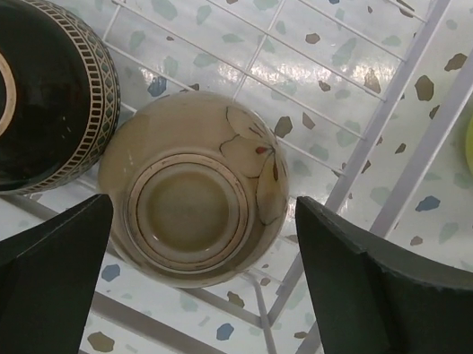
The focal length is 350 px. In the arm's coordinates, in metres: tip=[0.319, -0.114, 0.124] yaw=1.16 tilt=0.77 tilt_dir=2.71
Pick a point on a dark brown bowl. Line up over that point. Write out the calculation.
Dark brown bowl: at (25, 91)
Where the gripper would land: (203, 200)
Offset right in the image: about -0.076 m
Offset up in the image: about 0.047 m
Image right, in the arm's axes = (cos(yaw), sin(yaw)) = (cos(1.16), sin(1.16)) = (0.399, 0.917)
Image up, in the arm's axes = (-sin(yaw), cos(yaw)) = (-0.917, 0.399)
Move = offset right * image right + offset up * image up = -0.076 * (0.399, 0.917) + 0.047 * (-0.917, 0.399) = (-0.073, -0.051) m
Goal = tip + move = (0.319, -0.114) + (-0.073, -0.051) = (0.246, -0.165) m
Distance to move = sqrt((-0.073)^2 + (-0.051)^2) = 0.089 m
Already lined up (within 0.02 m)? 0.089 >= 0.02, so no
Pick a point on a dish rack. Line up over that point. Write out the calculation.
Dish rack: at (232, 12)
Where the gripper would land: (203, 200)
Offset right in the image: about 0.019 m
Offset up in the image: about 0.112 m
Image right, in the arm's axes = (cos(yaw), sin(yaw)) = (cos(1.16), sin(1.16)) = (0.399, 0.917)
Image up, in the arm's axes = (-sin(yaw), cos(yaw)) = (-0.917, 0.399)
Move = offset right * image right + offset up * image up = 0.019 * (0.399, 0.917) + 0.112 * (-0.917, 0.399) = (-0.095, 0.062) m
Goal = tip + move = (0.319, -0.114) + (-0.095, 0.062) = (0.224, -0.052) m
Distance to move = sqrt((-0.095)^2 + 0.062^2) = 0.113 m
Already lined up (within 0.02 m)? 0.113 >= 0.02, so no
